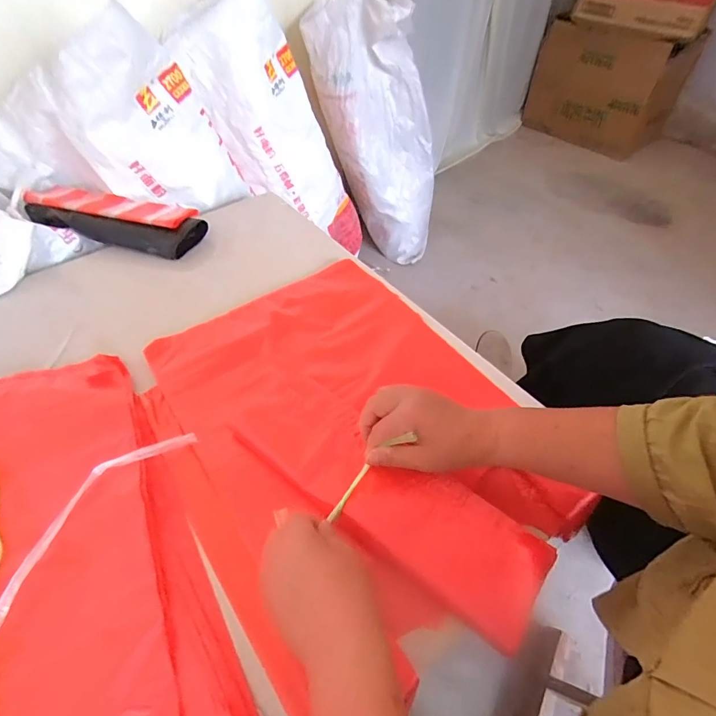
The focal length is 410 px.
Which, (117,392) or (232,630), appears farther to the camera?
(117,392)

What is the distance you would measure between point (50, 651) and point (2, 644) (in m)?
0.04

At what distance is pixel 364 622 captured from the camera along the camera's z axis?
281mm

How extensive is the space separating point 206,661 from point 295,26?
54.85 inches

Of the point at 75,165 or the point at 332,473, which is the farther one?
the point at 75,165

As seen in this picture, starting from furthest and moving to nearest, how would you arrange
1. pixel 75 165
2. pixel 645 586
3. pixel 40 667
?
pixel 75 165 → pixel 645 586 → pixel 40 667

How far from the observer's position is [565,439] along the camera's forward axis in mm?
350

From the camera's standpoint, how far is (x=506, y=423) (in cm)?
37.0

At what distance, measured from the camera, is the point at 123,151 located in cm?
72.4

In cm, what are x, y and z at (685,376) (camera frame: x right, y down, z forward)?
(41.0, 2.4, 49.9)

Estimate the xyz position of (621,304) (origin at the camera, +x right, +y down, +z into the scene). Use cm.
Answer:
(88.5, -17.7, 135.0)

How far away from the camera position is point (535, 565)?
358mm

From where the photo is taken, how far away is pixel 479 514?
1.270 ft

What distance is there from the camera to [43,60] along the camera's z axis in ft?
2.15

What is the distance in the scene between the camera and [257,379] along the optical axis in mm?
533

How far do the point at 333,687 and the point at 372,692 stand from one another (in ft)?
0.08

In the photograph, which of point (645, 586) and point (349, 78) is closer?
point (645, 586)

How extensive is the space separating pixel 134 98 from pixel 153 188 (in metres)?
0.14

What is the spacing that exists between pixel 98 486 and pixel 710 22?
2125mm

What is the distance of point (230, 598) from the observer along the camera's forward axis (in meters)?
0.37

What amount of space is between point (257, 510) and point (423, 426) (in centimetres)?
20.4

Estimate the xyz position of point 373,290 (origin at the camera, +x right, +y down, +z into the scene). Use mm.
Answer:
(26, -108, 654)

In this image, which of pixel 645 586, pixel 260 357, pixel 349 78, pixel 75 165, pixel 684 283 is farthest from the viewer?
pixel 684 283
